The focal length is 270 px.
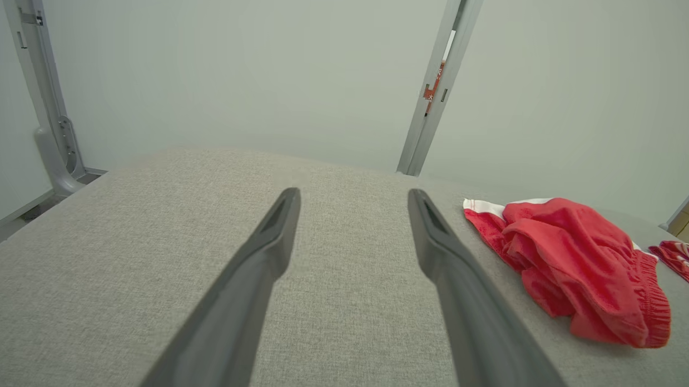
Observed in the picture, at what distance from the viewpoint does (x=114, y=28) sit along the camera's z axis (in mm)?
628

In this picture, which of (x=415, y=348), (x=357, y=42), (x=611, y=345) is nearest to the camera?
(x=415, y=348)

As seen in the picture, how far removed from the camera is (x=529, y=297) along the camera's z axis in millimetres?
278

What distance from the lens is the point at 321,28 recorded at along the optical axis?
633mm

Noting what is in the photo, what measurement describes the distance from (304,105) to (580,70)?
2.394 feet

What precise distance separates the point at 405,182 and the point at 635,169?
885mm

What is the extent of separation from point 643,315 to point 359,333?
25.0 cm

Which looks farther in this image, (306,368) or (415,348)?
(415,348)

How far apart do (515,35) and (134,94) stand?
0.999m

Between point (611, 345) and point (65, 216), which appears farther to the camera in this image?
point (65, 216)

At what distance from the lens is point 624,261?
0.801 feet

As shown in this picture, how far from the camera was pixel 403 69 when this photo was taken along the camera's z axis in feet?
2.228

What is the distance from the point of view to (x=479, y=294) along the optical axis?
0.210 feet

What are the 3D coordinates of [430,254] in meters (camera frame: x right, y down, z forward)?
(0.026, 0.018, 0.081)

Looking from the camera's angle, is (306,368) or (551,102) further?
(551,102)

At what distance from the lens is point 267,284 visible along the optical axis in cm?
7.6

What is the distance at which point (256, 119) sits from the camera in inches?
29.39

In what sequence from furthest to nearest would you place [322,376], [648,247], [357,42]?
1. [357,42]
2. [648,247]
3. [322,376]

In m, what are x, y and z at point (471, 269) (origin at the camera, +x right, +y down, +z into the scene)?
(0.033, 0.020, 0.070)

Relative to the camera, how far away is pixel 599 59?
65.4 centimetres

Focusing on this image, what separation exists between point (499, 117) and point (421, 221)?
79.6cm

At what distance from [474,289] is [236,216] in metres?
0.284

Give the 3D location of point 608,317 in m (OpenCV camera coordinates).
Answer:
(0.220, 0.104, 0.219)
